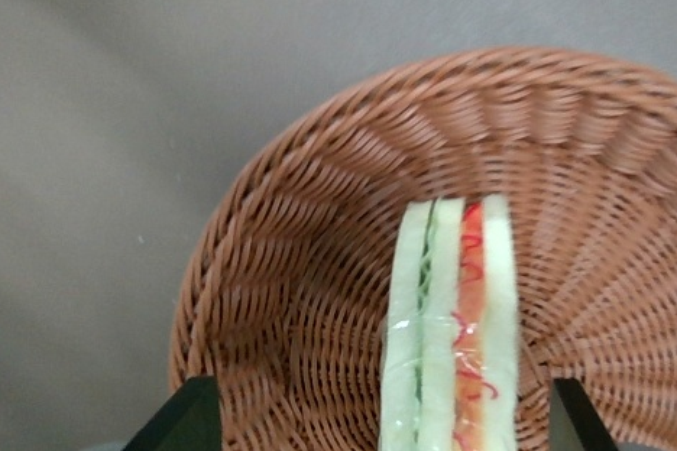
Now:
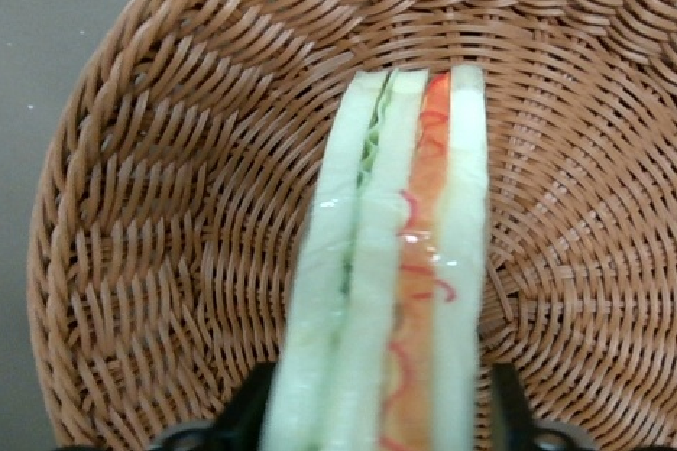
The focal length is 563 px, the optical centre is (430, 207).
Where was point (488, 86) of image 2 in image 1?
[510, 205]
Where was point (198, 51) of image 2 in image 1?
[287, 202]
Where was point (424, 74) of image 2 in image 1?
[460, 203]
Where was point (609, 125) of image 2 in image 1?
[608, 224]
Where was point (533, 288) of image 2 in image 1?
[558, 357]
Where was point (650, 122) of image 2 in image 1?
[640, 218]
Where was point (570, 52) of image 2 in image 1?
[572, 170]
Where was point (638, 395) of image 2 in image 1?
[650, 434]
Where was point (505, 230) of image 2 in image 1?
[532, 314]
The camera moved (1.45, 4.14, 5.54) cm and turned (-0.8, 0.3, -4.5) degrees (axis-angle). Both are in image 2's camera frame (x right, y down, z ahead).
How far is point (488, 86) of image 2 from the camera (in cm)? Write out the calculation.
Match in image 1: (510, 205)
Lens distortion: small
Corrected for the turn = (510, 205) rotated by (0.8, -0.3, 4.5) degrees = (507, 203)
Parallax in y = 203 - 86 = 117 px
Pixels from centre = 203 - 207 = -4 px
Depth = (focal length * move down - pixels from centre * move ahead) / parallax = (563 * 4.14 - (-4) * 5.54) / 117 = (2330.82 - (-22.16)) / 117 = 2352.98 / 117 = 20.1 cm
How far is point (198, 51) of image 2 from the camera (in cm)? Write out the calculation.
Match in image 1: (287, 202)
Lens distortion: small
Corrected for the turn = (287, 202) rotated by (0.8, -0.3, 4.5) degrees = (285, 183)
Parallax in y = 183 - 51 = 132 px
Pixels from centre = 183 - 207 = -24 px
Depth = (focal length * move down - pixels from centre * move ahead) / parallax = (563 * 4.14 - (-24) * 5.54) / 132 = (2330.82 - (-132.96)) / 132 = 2463.78 / 132 = 18.7 cm
